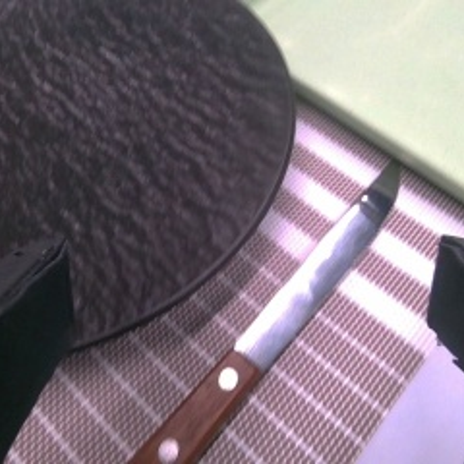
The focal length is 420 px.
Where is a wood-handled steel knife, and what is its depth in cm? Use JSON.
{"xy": [279, 323], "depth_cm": 14.9}
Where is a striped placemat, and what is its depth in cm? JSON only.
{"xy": [335, 385], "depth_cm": 14.0}
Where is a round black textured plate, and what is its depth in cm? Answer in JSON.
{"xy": [35, 145], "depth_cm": 17.7}
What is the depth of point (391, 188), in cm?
17.3
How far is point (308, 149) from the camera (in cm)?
18.4
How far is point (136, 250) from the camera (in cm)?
14.6
